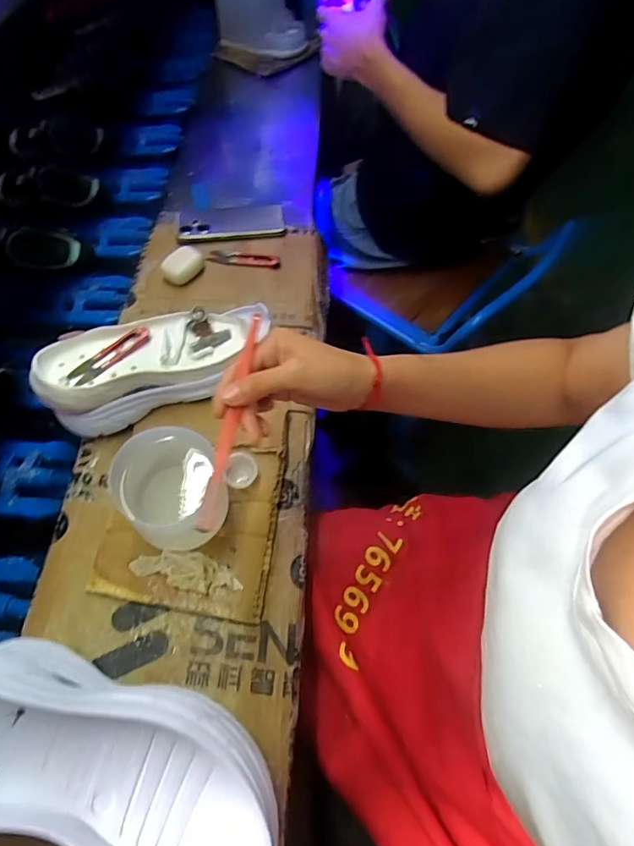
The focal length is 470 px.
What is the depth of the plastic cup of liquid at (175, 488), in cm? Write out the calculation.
Endpoints: (168, 425), (168, 550)
Physical size ≈ 11.6 cm
Size in the image = 550 - 425 = 125 px
Depth = focal length * physical size / size in the image = 470 * 11.6 / 125 = 43.6 cm
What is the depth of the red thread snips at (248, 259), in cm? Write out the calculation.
Endpoints: (208, 256), (280, 262)
Physical size ≈ 10.4 cm
Size in the image = sqrt((280 - 208)^2 + (262 - 256)^2) = 72 px
Depth = focal length * physical size / size in the image = 470 * 10.4 / 72 = 67.9 cm
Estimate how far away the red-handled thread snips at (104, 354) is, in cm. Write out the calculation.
Endpoints: (69, 383), (148, 329)
Physical size ≈ 10.3 cm
Size in the image = sqrt((148 - 69)^2 + (383 - 329)^2) = 96 px
Depth = focal length * physical size / size in the image = 470 * 10.3 / 96 = 50.4 cm
